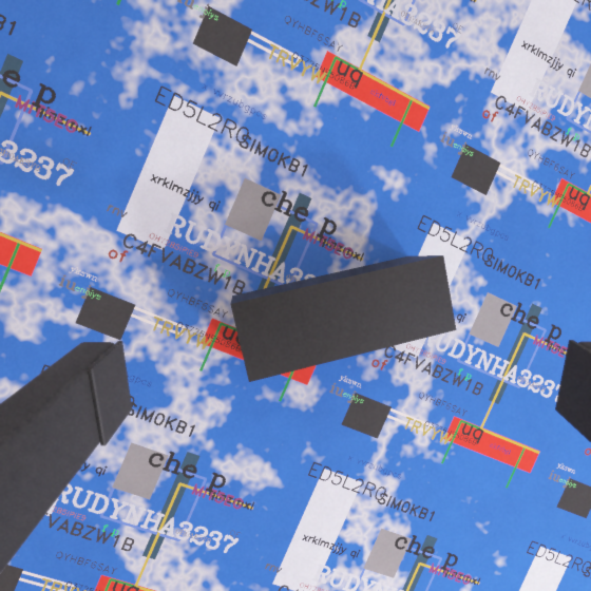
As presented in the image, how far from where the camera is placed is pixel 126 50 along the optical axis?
0.218 m

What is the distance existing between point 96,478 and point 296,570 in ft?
0.454

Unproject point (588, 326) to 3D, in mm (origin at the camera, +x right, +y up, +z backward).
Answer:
(198, -21, -271)

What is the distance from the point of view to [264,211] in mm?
236

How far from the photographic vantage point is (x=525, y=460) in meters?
0.274

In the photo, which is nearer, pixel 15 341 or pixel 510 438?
pixel 15 341

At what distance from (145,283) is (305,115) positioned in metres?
0.135

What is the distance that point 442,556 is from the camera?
272 millimetres

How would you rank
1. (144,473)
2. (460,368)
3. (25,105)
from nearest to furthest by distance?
(25,105), (144,473), (460,368)

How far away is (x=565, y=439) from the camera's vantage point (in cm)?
27.7

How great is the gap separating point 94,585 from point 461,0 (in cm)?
41.6

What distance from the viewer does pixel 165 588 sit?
248 mm

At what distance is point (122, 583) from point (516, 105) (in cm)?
38.2

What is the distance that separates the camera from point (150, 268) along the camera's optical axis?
23.0 centimetres

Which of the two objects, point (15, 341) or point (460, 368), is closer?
point (15, 341)

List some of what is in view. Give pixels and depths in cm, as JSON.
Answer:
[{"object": "block", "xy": [342, 315], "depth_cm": 20.1}]

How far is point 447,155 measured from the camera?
24.8cm

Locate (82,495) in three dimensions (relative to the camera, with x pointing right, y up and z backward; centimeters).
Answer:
(-12.5, -11.8, -23.6)
